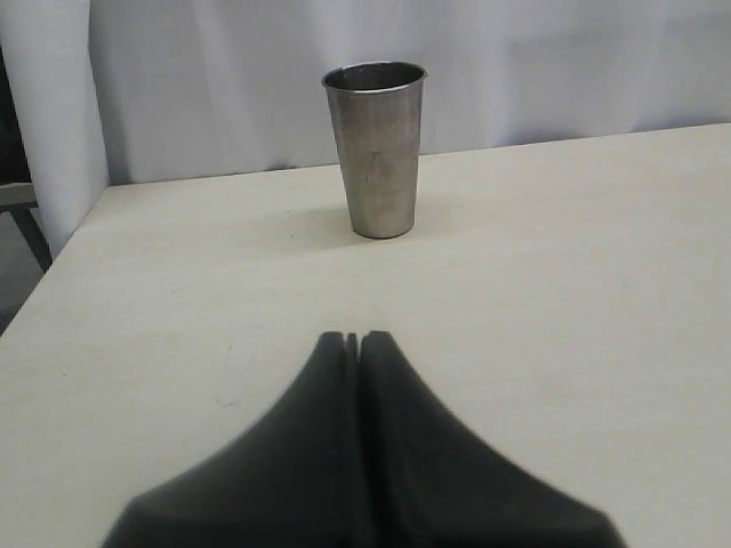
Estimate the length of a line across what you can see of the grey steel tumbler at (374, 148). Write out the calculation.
True span ≈ 15.9 cm
Opposite edges: (374, 62), (374, 238)
Apparent span = 238 - 62 = 176 px
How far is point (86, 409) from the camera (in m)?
0.367
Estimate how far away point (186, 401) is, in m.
0.364
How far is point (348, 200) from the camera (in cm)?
51.9
